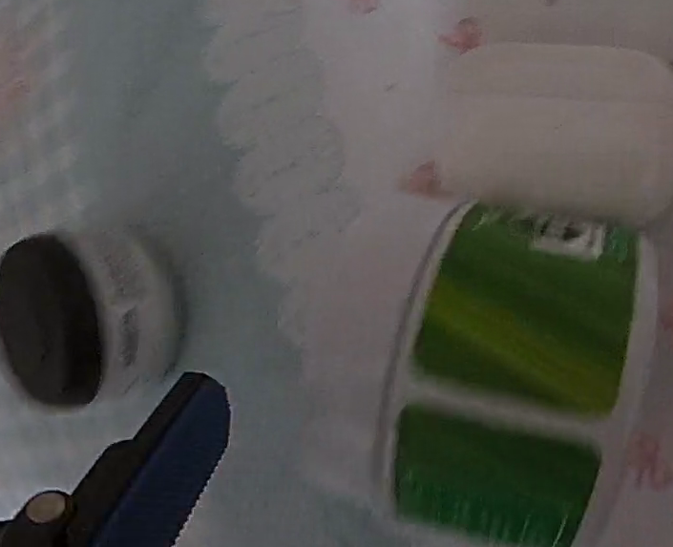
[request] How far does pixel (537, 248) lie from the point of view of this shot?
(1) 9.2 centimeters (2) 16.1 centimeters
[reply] 1
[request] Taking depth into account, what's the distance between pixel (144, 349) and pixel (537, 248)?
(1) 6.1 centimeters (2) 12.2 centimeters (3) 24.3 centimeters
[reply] 2
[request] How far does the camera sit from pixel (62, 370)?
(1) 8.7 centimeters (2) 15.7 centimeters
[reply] 2
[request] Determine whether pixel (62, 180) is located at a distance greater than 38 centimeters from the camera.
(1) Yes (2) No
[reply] 2
